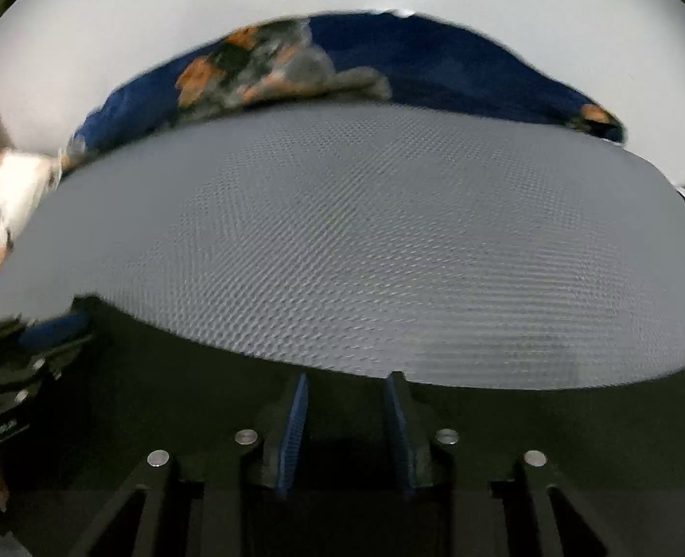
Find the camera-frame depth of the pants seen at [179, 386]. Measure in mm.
Close to 140 mm.

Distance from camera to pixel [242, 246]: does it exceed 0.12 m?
Yes

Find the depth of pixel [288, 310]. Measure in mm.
Pixel [288, 310] sits about 165 mm away.

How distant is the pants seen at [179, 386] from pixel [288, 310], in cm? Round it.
Somewhere around 8 cm.

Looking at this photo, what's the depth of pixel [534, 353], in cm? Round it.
That's 14 cm.

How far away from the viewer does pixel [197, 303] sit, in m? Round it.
0.17 m.

